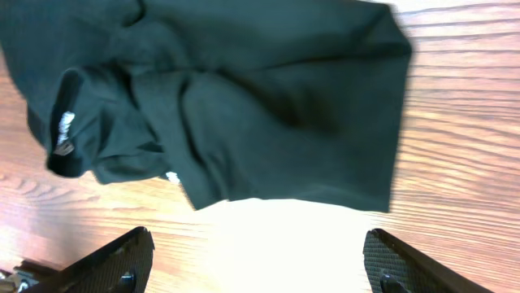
the black cloth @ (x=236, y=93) up/down offset (gripper frame) (centimeters) ... 2.7 up
the black cloth depth value (centimeters) ... 18.8
hand lateral shift for the black cloth (centimeters) ... 1.6 to the left
